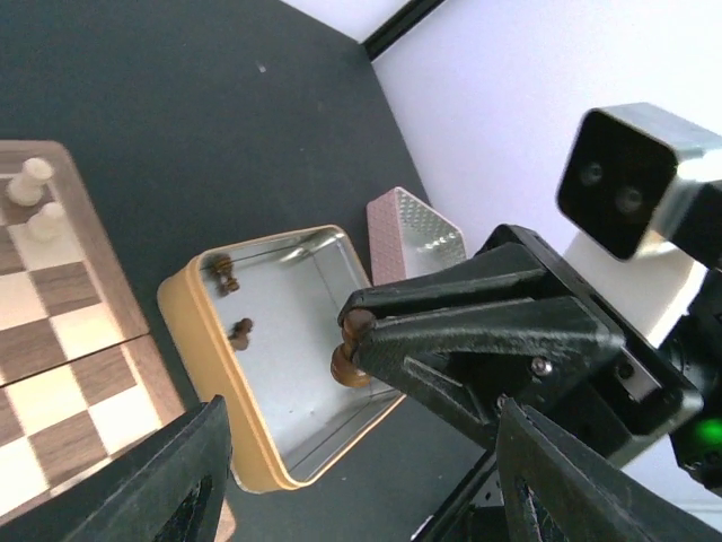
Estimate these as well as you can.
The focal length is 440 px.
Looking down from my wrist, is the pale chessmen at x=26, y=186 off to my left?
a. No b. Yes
b
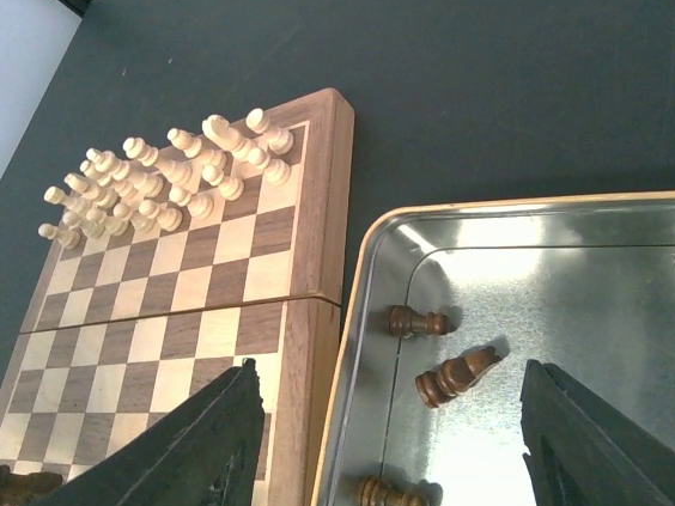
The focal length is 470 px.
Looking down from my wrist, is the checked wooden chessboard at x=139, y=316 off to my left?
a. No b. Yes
b
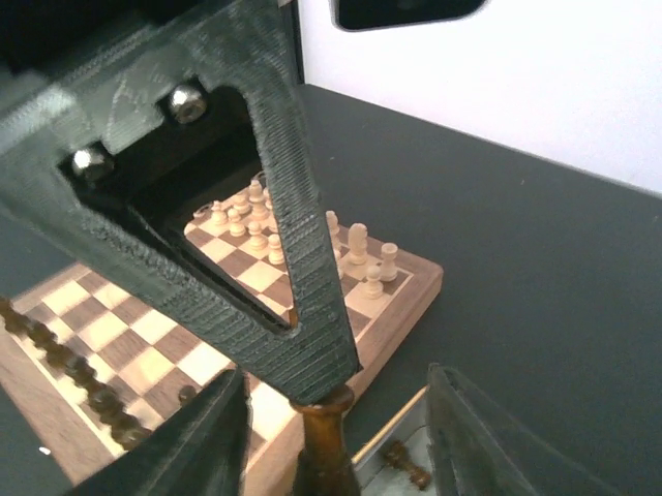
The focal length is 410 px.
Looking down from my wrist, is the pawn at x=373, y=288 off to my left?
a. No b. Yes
a
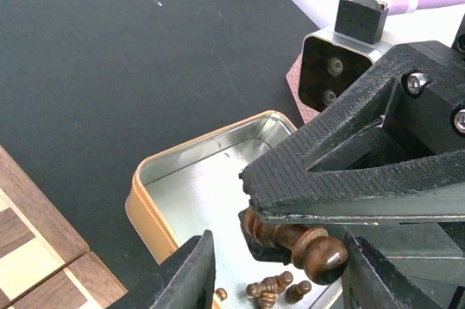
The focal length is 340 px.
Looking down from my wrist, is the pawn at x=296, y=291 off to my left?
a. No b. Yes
a
